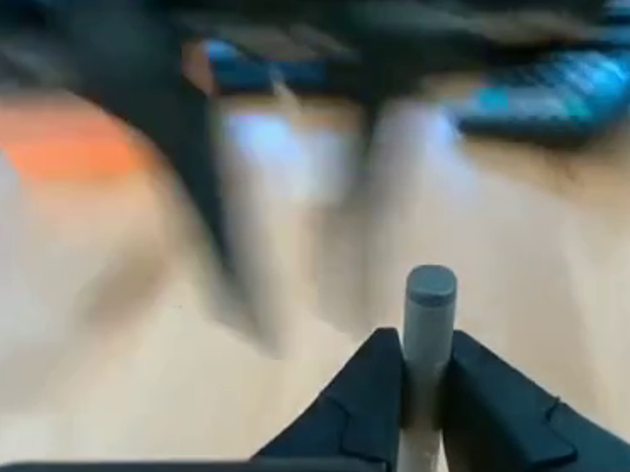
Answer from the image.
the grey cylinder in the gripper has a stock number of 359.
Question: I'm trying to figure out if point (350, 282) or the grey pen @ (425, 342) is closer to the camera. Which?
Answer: grey pen @ (425, 342)

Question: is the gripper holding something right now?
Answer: yes, it's got a slim cylinder between its fingers.

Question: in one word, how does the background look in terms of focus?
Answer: blurry

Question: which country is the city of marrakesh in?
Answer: marrakesh is in morocco.

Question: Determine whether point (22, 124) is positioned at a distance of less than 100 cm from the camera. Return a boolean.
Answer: True

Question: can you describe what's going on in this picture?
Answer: black gripper fingers are holding a slim grey cylinder, maybe a pen or marker, upright in front of the camera. behind it is a pale, tan surface with blurry dark shapes, an orange patch on the left and something dark and bluish at the top right.

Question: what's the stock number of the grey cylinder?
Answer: it's 359

